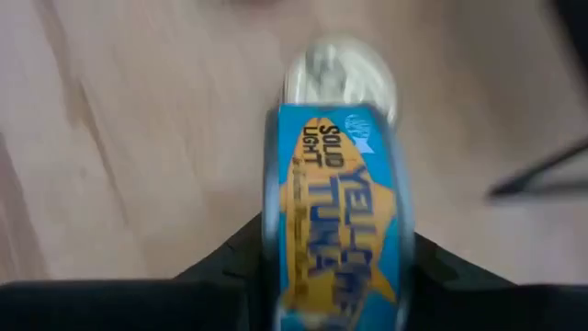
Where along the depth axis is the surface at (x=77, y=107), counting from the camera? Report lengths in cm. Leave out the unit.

18.9

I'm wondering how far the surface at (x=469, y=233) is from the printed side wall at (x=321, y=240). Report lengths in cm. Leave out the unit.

25.3

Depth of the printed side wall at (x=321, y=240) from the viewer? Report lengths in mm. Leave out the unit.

66

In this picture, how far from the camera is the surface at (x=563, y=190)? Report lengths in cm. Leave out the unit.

31.1

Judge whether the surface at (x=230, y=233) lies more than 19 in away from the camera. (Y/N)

N

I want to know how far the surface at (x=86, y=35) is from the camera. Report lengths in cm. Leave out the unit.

19.8

